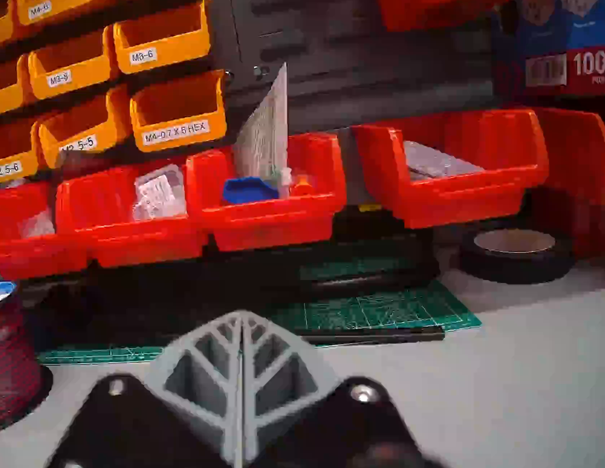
Are the camera and pixel (x=310, y=257) separated by more than 20 cm?

Yes

Find the distance between pixel (x=310, y=257) and pixel (x=145, y=461).

Roughly 39.6 cm

Quick one: pixel (x=172, y=360) nearer the lens than pixel (x=261, y=233)?

Yes

Is pixel (x=33, y=148) or is the table near (x=530, y=389) the farther one from the camera?

Pixel (x=33, y=148)

How far into the scene is pixel (x=227, y=390), counting from the camera?

Roughly 8.3 cm

